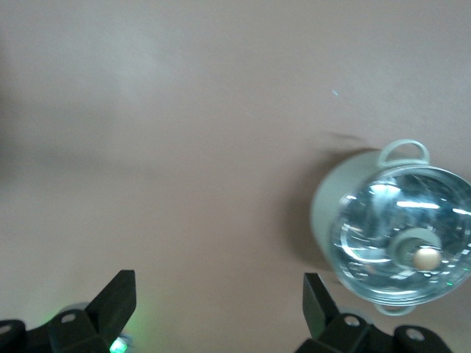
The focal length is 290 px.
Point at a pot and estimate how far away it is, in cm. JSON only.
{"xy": [391, 213], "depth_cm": 44.2}
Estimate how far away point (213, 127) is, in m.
0.55
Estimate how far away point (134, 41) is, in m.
0.51
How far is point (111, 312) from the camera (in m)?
0.12
